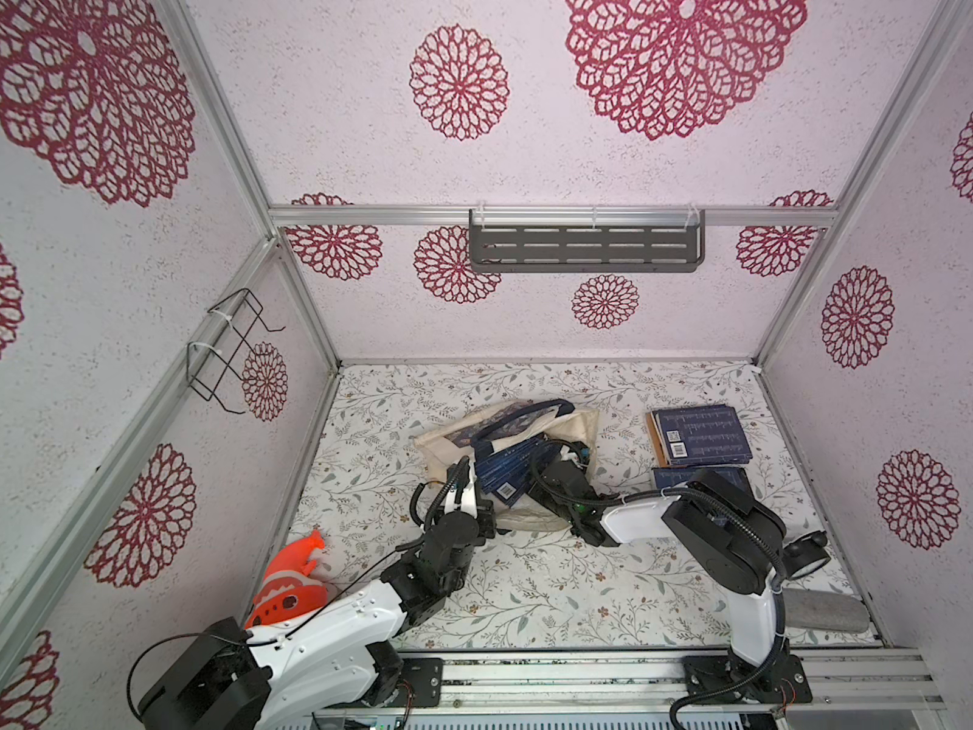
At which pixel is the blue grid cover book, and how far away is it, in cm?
(713, 434), 101.4 cm
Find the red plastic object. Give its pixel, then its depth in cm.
(289, 592), 76.6 cm
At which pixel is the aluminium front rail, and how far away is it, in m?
(567, 684), 0.770 m
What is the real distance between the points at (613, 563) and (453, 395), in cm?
56.6
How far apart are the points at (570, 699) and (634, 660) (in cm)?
12.9
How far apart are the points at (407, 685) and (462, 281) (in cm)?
83.3
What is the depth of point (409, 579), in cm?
62.4
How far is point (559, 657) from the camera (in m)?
0.785
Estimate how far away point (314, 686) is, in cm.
54.4
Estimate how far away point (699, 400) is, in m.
1.162
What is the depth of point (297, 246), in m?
1.011
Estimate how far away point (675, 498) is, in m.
0.584
